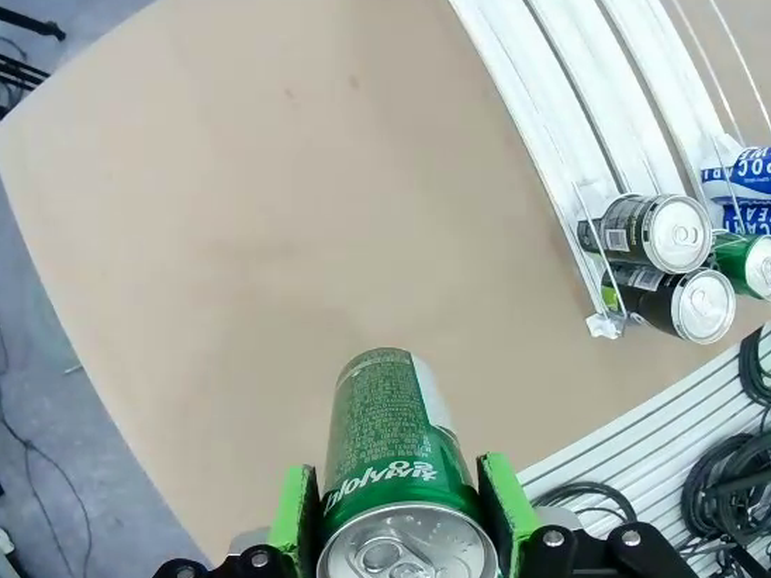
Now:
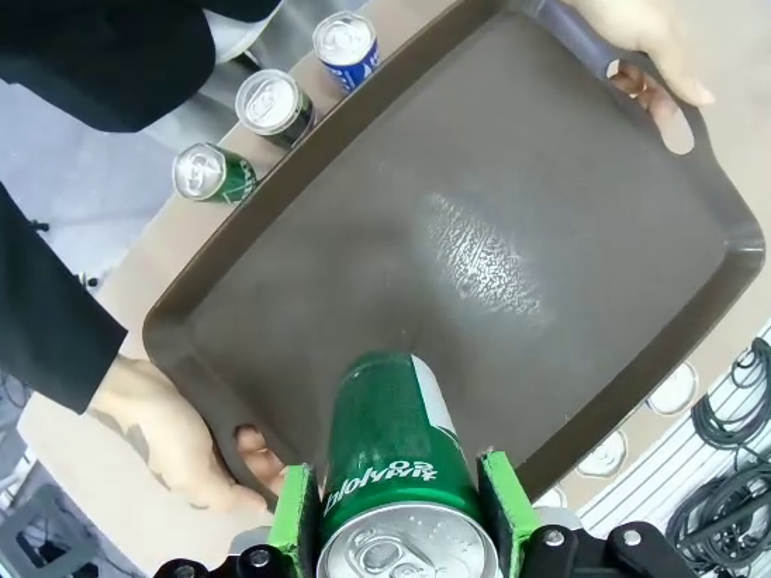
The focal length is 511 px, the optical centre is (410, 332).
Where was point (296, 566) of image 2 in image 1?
on the gripper
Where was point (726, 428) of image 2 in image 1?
[765, 381]
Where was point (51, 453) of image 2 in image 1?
[21, 168]
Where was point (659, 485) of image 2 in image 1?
[694, 423]
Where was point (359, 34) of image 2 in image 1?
out of view
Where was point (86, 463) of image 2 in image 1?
[64, 185]
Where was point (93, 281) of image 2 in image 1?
hidden
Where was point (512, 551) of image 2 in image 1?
on the gripper
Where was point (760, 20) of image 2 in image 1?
out of view
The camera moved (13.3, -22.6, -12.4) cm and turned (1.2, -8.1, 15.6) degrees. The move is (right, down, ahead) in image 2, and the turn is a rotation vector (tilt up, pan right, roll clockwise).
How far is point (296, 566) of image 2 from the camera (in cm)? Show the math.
In image 1: it moves with the camera, so can't triangulate
Estimated depth: about 10.8 cm
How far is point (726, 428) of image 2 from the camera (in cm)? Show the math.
In image 1: (765, 381)
Lens distortion: too large to triangulate
Estimated depth: about 69.5 cm
